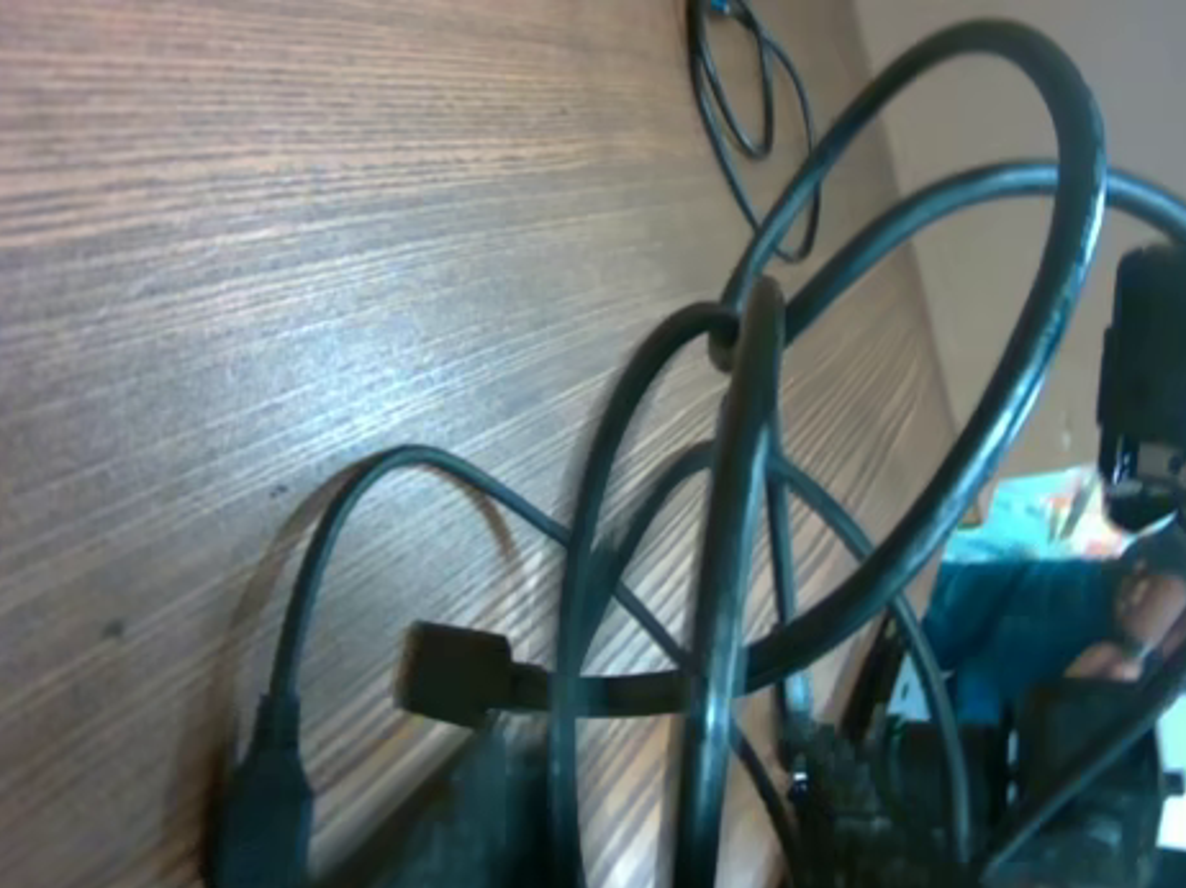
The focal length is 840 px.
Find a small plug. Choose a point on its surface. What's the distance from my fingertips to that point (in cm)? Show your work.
Where the fingertips would meet: pixel (663, 759), depth ≈ 9.5 cm
Small plug: pixel (263, 837), depth ≈ 18.1 cm
Ahead = object depth − fingertip depth = 18.1 − 9.5 = 8.6 cm
Right of the fingertips ≈ -8.9 cm
Down from the fingertips ≈ 4.8 cm
Straight-line distance = √(ahead² + right² + down²) = √(8.6² + (-8.9)² + 4.8²) = 13.3 cm
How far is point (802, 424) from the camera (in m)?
0.52
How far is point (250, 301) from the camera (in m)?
0.21
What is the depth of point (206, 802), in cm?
18.2
